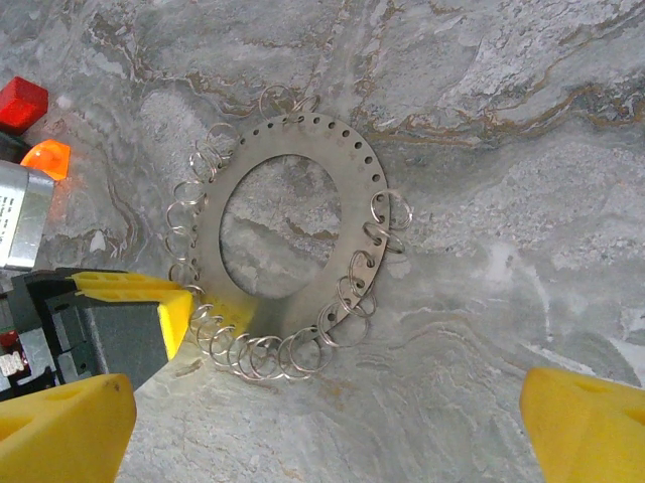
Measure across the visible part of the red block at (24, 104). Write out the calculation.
True size ≈ 5.6 cm
Endpoints: (24, 78), (24, 132)
Size in pixels = 132 - 78 = 54 px
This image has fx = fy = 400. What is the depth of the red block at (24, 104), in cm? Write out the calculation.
Depth = focal length * true size / size in pixels = 400 * 5.6 / 54 = 41.5 cm
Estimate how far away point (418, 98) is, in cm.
20.2
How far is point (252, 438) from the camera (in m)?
0.214
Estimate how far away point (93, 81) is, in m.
0.375
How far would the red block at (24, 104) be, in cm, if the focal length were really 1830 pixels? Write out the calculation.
Depth = focal length * true size / size in pixels = 1830 * 5.6 / 54 = 189.8 cm
